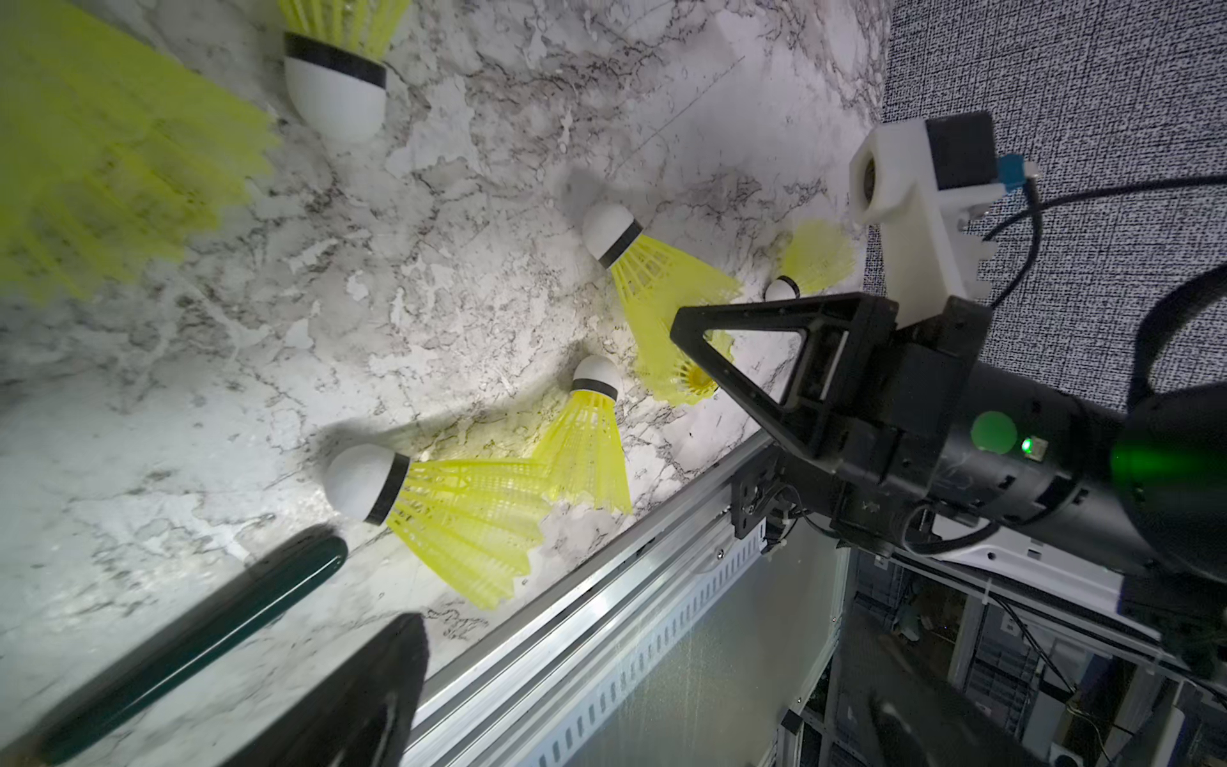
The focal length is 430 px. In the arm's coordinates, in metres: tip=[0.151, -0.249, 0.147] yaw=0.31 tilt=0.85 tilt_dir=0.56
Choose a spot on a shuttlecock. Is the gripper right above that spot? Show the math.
Shuttlecock: pixel (466, 512)
Spot straight below the gripper: (416, 475)
Offset right in the image ≈ 0.011 m
Offset up in the image ≈ -0.015 m
Image right, in the arm's axes = (cos(yaw), sin(yaw)) = (cos(0.31), sin(0.31)) = (0.952, 0.305)
Image up, in the arm's axes = (-sin(yaw), cos(yaw)) = (-0.305, 0.952)
Move = offset right × image right + offset up × image up = 0.011 × (0.952, 0.305) + (-0.015) × (-0.305, 0.952) = (0.015, -0.011) m
New position = tip + move = (0.151, -0.249) + (0.015, -0.011) = (0.166, -0.260) m
Distance to move = √(0.015² + (-0.011)²) = 0.019 m
Lined up (within 0.02 m)? 0.019 < 0.02, so yes
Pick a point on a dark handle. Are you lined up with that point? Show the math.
Dark handle: pixel (308, 568)
Spot straight below the gripper: (416, 475)
Offset right in the image ≈ -0.036 m
Offset up in the image ≈ -0.028 m
Image right, in the arm's axes = (cos(yaw), sin(yaw)) = (cos(0.31), sin(0.31)) = (0.952, 0.305)
Image up, in the arm's axes = (-sin(yaw), cos(yaw)) = (-0.305, 0.952)
Move = offset right × image right + offset up × image up = -0.036 × (0.952, 0.305) + (-0.028) × (-0.305, 0.952) = (-0.026, -0.038) m
New position = tip + move = (0.151, -0.249) + (-0.026, -0.038) = (0.125, -0.287) m
Distance to move = √((-0.026)² + (-0.038)²) = 0.046 m
Lined up (within 0.02 m)? 0.046 ≥ 0.02, so no
